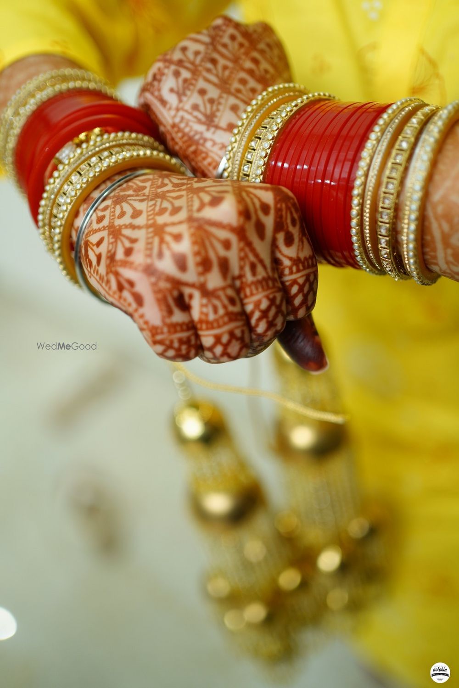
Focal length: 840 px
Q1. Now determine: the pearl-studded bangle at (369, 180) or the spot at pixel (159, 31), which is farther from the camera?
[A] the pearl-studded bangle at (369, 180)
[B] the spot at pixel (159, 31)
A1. B

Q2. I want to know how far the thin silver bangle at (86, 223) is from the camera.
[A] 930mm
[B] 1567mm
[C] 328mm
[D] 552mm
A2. C

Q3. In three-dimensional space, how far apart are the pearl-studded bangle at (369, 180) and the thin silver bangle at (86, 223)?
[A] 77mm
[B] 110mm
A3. B

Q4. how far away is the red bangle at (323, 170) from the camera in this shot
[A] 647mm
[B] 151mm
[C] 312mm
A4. C

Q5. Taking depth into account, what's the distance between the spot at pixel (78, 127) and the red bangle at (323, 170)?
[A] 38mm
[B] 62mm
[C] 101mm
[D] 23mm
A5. C

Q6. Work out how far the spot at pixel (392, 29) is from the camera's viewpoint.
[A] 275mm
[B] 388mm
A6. B

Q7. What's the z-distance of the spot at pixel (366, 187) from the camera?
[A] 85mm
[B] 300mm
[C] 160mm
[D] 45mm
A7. B

